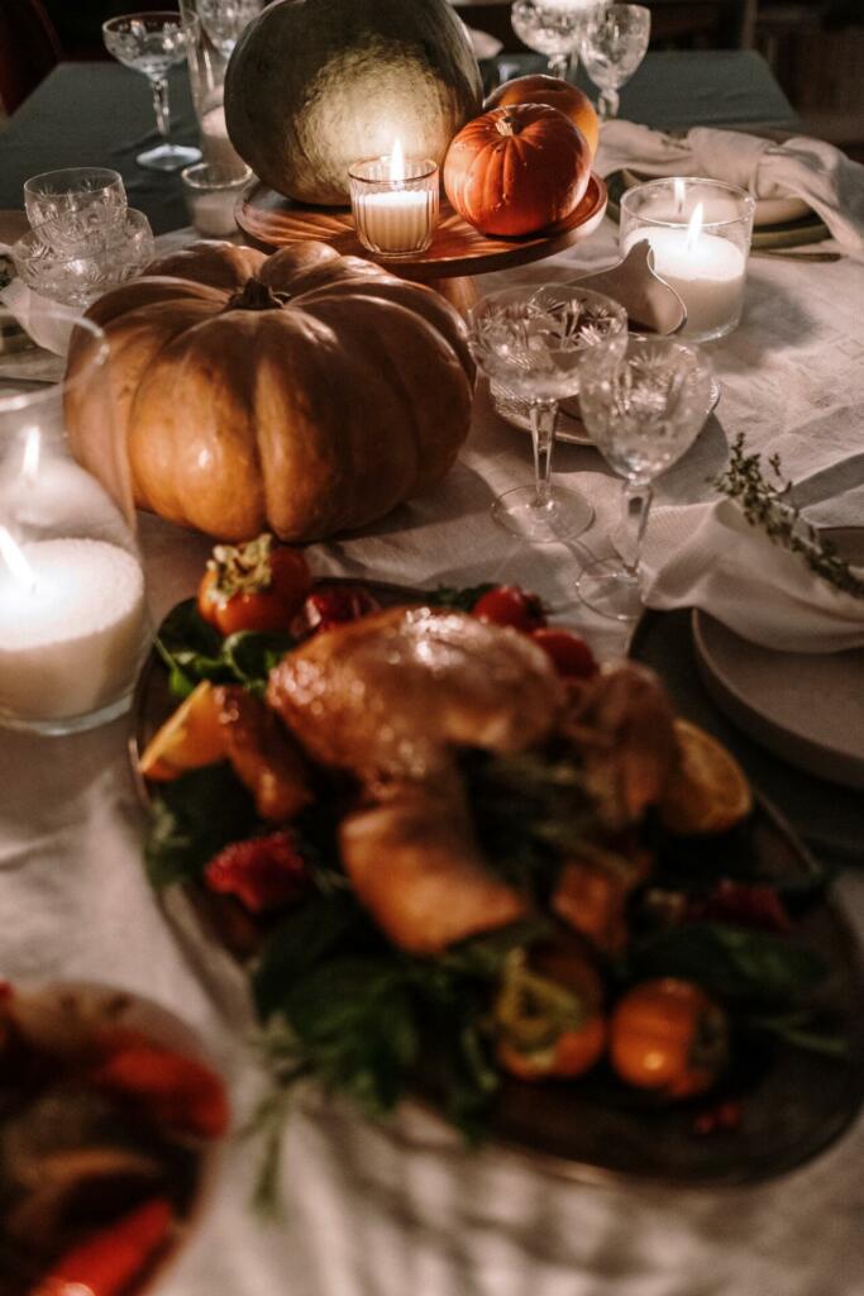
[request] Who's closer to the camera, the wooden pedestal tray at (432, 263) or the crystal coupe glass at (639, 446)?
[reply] The crystal coupe glass is nearer the lens.
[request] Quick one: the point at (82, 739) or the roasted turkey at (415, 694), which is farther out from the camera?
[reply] The point at (82, 739) lies farther out.
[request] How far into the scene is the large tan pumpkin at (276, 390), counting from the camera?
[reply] The large tan pumpkin at (276, 390) sits about 42.0 in away.
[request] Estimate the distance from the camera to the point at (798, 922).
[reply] The camera is 32.6 in from the point at (798, 922).
